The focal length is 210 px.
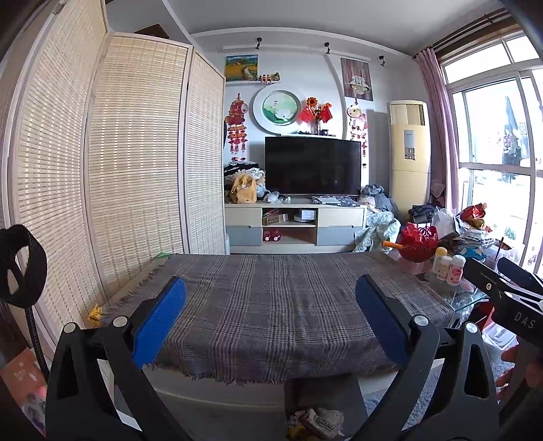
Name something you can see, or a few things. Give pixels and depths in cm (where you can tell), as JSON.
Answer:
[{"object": "small yellow scrap", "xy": [95, 314]}, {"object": "plaid cloth", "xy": [272, 299], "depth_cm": 56.9}, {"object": "bamboo folding screen", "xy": [136, 153], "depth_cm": 72.5}, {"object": "TV stand", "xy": [295, 224], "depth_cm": 195.1}]

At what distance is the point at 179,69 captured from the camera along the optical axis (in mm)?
772

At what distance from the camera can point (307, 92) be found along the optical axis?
7.014 feet

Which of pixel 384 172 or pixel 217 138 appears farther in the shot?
pixel 384 172

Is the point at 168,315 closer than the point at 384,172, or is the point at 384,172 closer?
the point at 168,315

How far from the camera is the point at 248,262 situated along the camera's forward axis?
2.710 ft

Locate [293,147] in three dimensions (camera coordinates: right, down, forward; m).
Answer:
(0.224, -0.762, 2.150)

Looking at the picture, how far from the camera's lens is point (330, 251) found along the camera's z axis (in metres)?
1.952

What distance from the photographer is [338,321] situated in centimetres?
45.6

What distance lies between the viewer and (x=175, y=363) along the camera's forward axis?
1.239 feet

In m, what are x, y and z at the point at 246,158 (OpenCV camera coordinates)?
(-0.292, -0.687, 2.312)

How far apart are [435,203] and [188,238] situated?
2.373 meters

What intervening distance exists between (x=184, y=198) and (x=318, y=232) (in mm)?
1299

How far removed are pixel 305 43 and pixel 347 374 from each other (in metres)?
2.924

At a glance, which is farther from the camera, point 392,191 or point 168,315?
point 392,191

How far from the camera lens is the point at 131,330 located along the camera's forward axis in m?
0.066

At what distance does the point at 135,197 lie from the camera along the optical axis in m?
0.758

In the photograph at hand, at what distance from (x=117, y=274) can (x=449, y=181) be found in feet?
8.715
